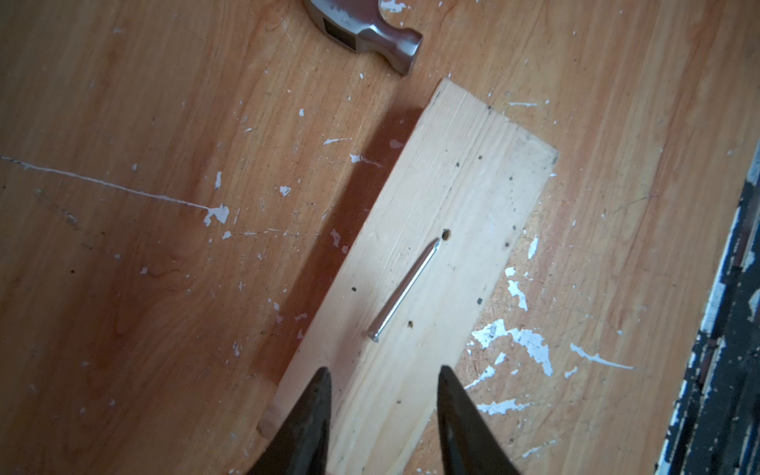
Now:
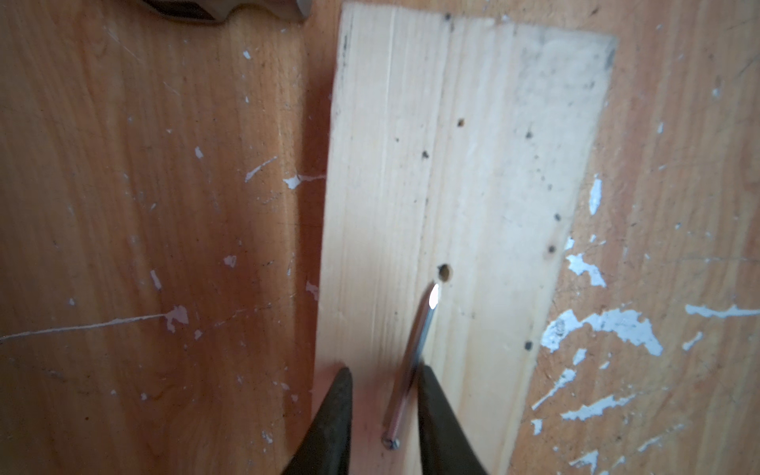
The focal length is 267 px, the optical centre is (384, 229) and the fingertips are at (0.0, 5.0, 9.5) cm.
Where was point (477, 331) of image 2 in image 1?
[453, 280]
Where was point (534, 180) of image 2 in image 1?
[508, 202]
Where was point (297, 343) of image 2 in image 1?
[304, 272]
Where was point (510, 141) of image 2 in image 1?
[501, 177]
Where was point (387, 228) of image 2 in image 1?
[423, 194]
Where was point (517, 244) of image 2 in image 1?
[490, 234]
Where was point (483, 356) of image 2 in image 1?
[452, 299]
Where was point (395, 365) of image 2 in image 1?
[395, 284]
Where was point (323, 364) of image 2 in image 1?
[348, 267]
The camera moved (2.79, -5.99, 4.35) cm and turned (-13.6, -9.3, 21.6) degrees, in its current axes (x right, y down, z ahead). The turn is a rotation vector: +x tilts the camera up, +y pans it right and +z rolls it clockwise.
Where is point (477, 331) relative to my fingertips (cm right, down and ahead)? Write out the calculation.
In image 1: (453, 280)
Lens distortion: small
With the camera's turn undone = (453, 280) rotated by (13.6, 9.3, -21.6) degrees = (503, 180)
Shift in y = 180 - 331 = -151 px
Pixels from centre = 180 - 229 = -49 px
Depth = (focal length * move down - pixels from centre * move ahead) / shift = (267 * (-5.99) - (-49) * 4.35) / (-151) = (-1599.33 - (-213.15)) / (-151) = -1386.18 / (-151) = 9.2 cm
Right of the camera ~ 3.2 cm
Down from the camera ~ 3.3 cm
Offset = (right, down, depth) - fingertips = (3.2, 3.3, 9.2) - (0.0, 5.0, 9.5) = (3.2, -1.7, -0.3) cm
Between the fingers? maybe
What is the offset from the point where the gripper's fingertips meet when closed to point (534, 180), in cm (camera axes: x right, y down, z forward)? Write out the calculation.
In image 1: (508, 202)
Lens distortion: small
With the camera's turn undone = (508, 202) rotated by (13.6, 9.3, -21.6) degrees = (542, 68)
Shift in y = 68 - 180 = -112 px
Pixels from centre = 68 - 229 = -161 px
Depth = (focal length * move down - pixels from centre * move ahead) / shift = (267 * (-5.99) - (-161) * 4.35) / (-112) = (-1599.33 - (-700.35)) / (-112) = -898.98 / (-112) = 8.0 cm
Right of the camera = (x - centre x) * depth / focal length = (534 - 384) * 8.0 / 267 = 4.5 cm
Down from the camera = (y - centre y) * depth / focal length = (180 - 229) * 8.0 / 267 = -1.5 cm
Offset = (right, down, depth) - fingertips = (4.5, -1.5, 8.0) - (0.0, 5.0, 9.5) = (4.5, -6.5, -1.5) cm
Between the fingers? no
